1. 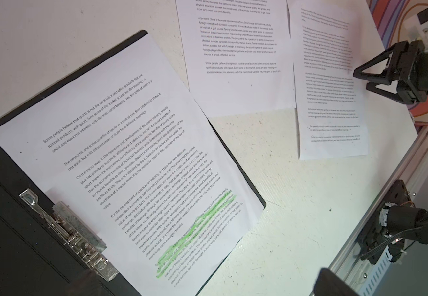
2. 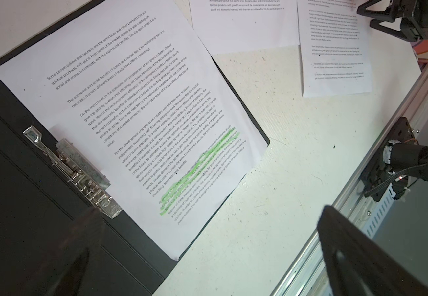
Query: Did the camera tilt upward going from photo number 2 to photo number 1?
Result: yes
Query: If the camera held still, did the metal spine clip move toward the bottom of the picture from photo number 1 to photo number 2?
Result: no
